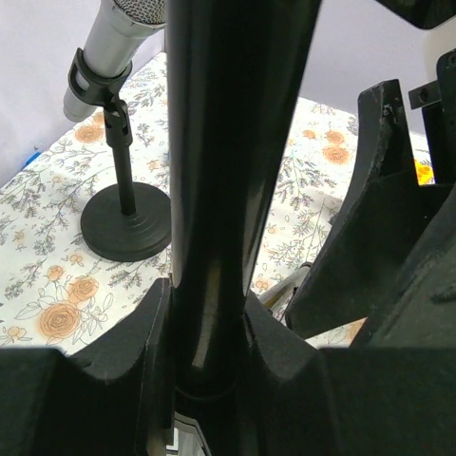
(1) Between the silver microphone at pixel <111, 47> and the image centre, which has the smaller pixel x-coordinate, the object or the centre?
Solution: The object
(2) Suppose a fan blew on the silver microphone at pixel <111, 47> from the side that faces the centre of the picture. Which way would it get pushed, right or left?
Solution: Left
